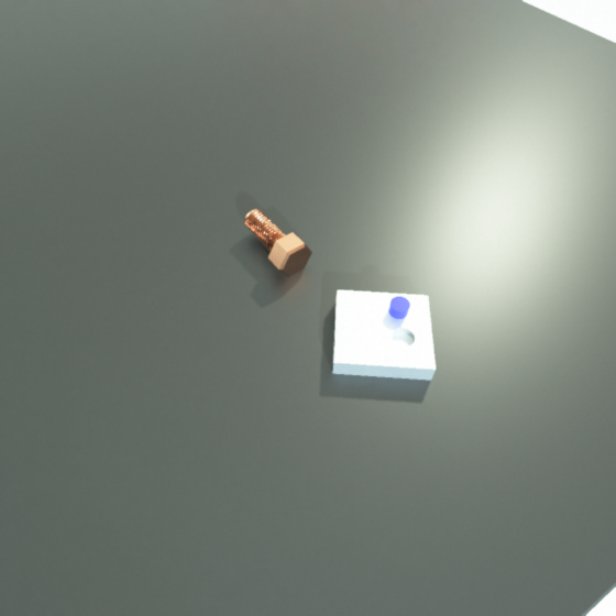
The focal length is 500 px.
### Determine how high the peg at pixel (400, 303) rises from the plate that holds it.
1.0 cm

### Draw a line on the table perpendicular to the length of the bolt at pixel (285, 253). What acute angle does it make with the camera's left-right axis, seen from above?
38°

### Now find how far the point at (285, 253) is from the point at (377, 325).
10.0 cm

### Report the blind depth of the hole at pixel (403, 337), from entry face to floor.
0.6 cm

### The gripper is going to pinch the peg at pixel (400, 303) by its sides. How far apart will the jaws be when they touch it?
1.6 cm

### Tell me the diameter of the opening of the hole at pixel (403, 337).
1.8 cm

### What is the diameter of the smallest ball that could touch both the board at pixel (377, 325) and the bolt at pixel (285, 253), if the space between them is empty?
4.6 cm

